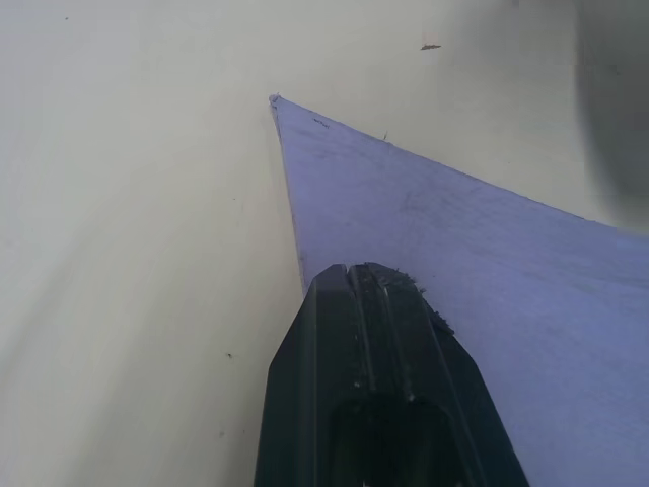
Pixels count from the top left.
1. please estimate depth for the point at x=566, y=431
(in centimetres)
Around 8.2 centimetres.
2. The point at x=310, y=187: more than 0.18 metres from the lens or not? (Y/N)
N
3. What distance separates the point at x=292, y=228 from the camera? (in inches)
Looks like 4.4 inches.
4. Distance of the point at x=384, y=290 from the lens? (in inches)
Looks like 2.8 inches.
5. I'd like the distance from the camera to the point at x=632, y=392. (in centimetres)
That's 8.5 centimetres.
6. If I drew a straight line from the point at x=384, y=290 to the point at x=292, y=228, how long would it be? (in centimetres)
It comes to 4.6 centimetres.
